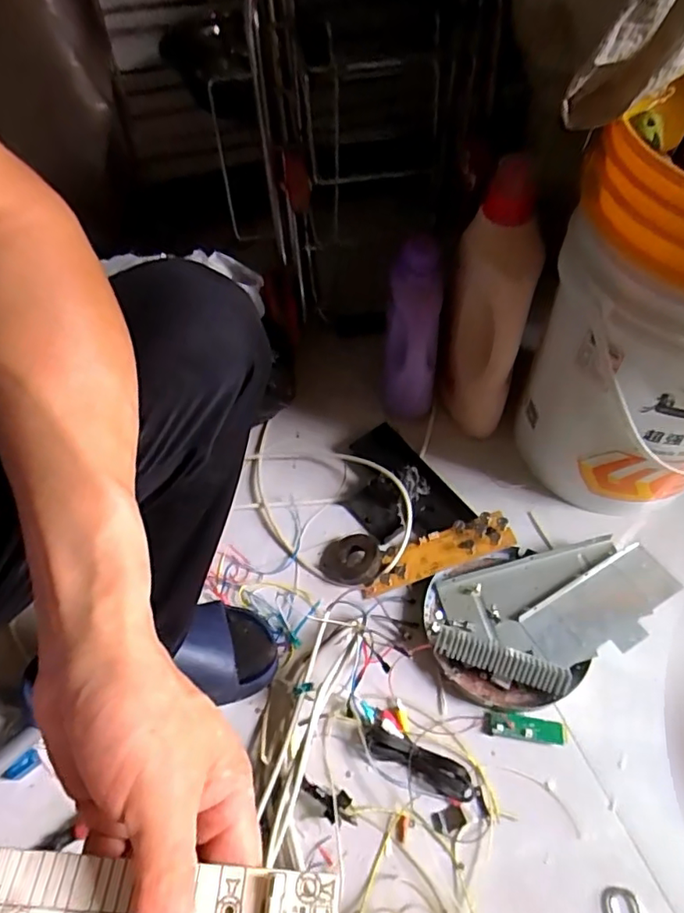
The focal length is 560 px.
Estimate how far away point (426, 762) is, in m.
0.60
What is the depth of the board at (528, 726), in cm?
62.7
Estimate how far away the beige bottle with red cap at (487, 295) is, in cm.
72.1
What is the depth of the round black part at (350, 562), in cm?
73.7
